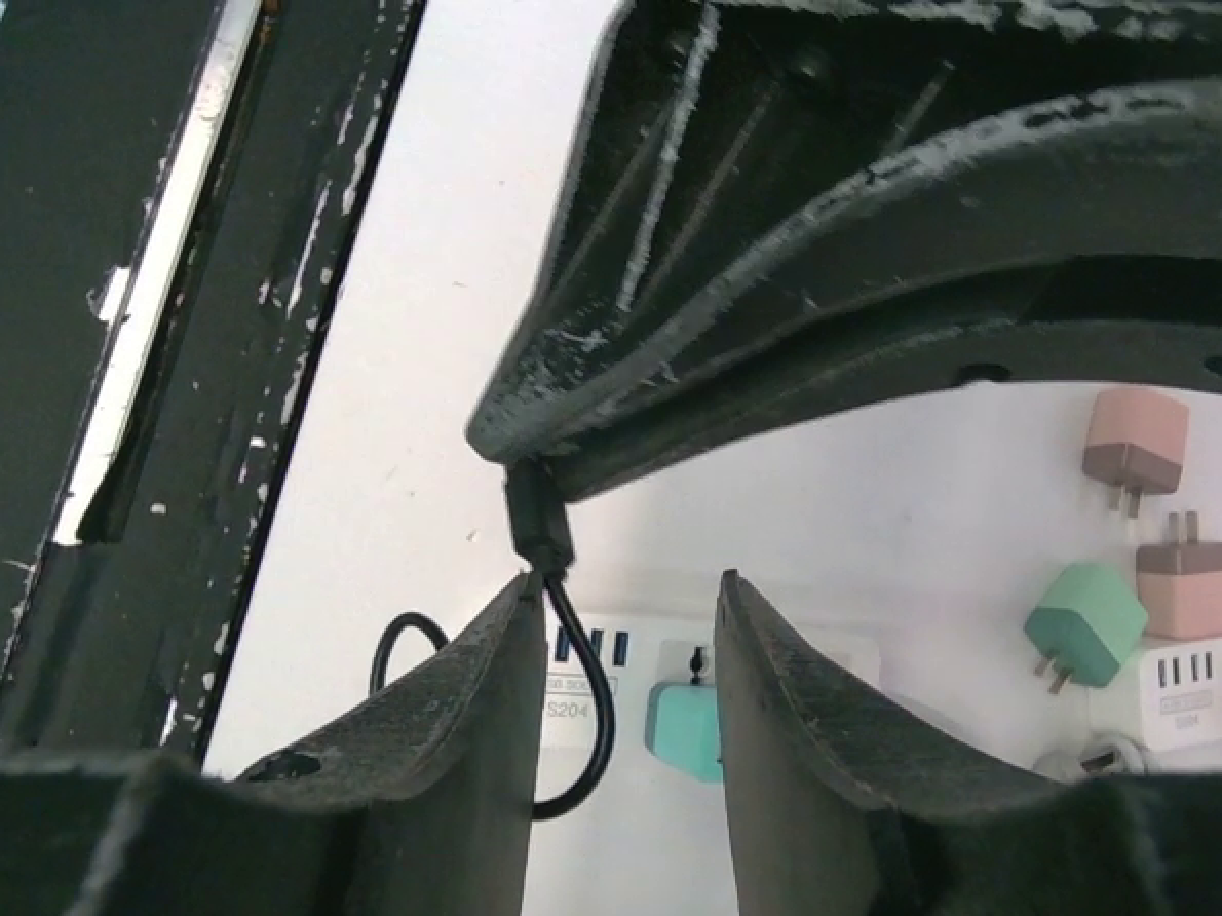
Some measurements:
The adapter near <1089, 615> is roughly 4.6cm across.
